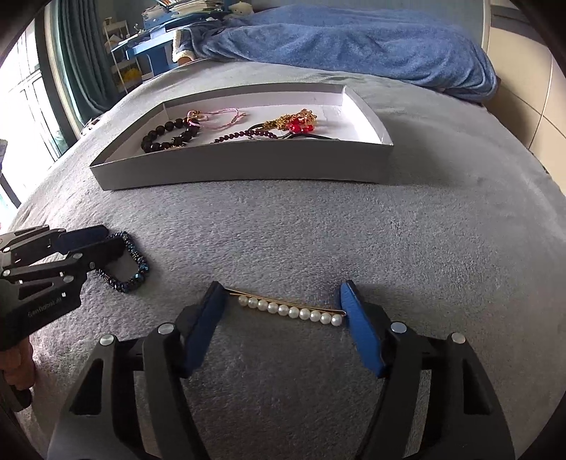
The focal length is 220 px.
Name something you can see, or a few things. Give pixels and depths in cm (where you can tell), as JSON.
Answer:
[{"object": "bracelet", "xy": [130, 276]}, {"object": "pearl hair clip", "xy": [290, 311], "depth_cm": 10.4}]

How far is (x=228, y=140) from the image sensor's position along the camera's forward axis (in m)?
0.219

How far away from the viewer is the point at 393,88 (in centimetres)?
40.7

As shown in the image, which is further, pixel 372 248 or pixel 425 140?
pixel 425 140

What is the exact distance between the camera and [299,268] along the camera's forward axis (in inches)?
4.82

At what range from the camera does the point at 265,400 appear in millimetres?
78

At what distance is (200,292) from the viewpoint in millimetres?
115

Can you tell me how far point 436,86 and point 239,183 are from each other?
82.4 cm

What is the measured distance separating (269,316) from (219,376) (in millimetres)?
41

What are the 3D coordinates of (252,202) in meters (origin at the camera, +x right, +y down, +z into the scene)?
(-0.021, -0.022, 0.157)

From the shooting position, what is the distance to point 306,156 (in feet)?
0.492

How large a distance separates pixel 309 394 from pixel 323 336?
1.18 inches

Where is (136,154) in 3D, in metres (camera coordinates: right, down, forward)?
(-0.186, -0.101, 0.224)

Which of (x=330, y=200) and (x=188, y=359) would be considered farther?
(x=330, y=200)

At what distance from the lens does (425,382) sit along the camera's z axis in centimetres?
7.3

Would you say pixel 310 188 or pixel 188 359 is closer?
pixel 188 359

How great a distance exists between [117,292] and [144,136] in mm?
234

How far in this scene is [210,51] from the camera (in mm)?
648
